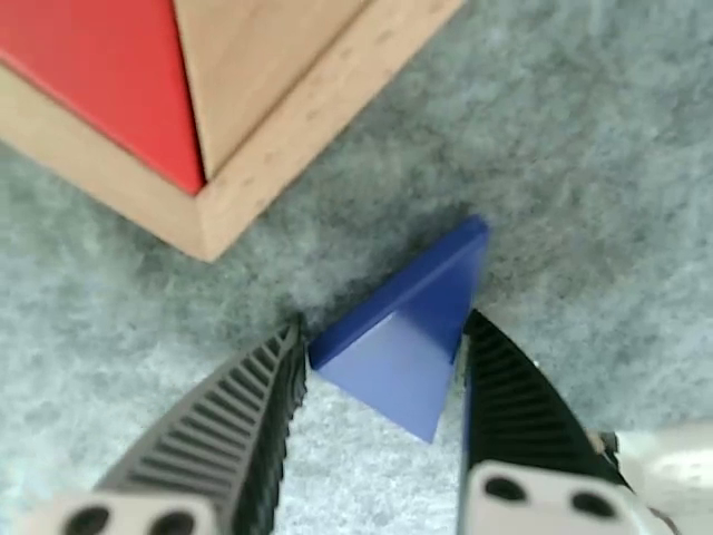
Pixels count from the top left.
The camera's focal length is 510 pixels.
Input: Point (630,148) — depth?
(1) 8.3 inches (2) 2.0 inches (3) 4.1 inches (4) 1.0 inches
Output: 3
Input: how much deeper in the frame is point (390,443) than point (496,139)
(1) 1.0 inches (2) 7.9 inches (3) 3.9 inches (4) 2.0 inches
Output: 4
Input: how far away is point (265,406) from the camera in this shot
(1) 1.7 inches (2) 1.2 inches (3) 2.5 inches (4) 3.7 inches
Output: 4
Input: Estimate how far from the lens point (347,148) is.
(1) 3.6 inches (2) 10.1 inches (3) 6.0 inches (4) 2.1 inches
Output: 1
